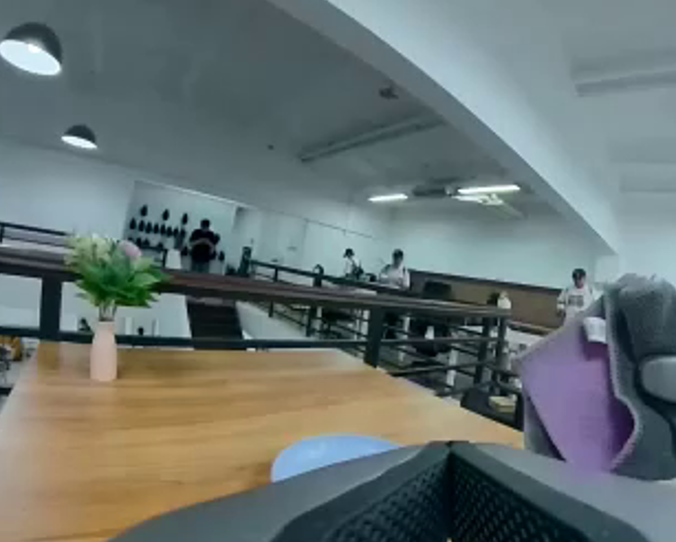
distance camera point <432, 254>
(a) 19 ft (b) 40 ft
(a)

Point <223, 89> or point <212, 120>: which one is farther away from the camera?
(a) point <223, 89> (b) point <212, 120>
(b)

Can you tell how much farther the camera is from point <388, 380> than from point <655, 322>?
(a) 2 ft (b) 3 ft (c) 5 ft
(b)

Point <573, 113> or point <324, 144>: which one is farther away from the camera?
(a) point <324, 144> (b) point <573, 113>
(a)

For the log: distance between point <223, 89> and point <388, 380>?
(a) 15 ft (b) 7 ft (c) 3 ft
(a)

